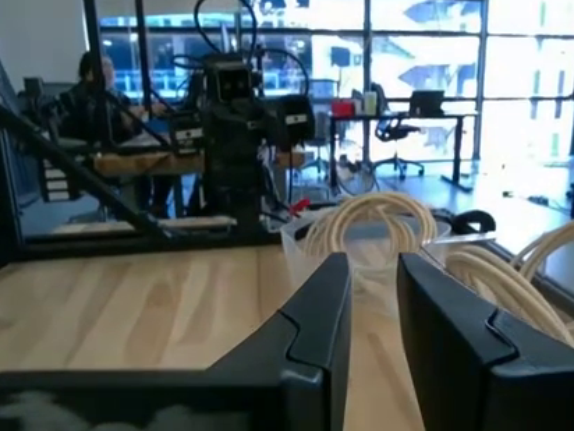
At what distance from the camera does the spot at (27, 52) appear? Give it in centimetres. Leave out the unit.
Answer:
352.7
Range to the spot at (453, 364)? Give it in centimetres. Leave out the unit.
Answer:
7.4
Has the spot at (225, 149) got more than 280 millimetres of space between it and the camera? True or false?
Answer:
true
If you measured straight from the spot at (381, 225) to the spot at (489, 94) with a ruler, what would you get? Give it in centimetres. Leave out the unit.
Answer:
427.6
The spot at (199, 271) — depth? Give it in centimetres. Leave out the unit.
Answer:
67.5
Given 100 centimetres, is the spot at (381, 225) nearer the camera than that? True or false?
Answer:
true
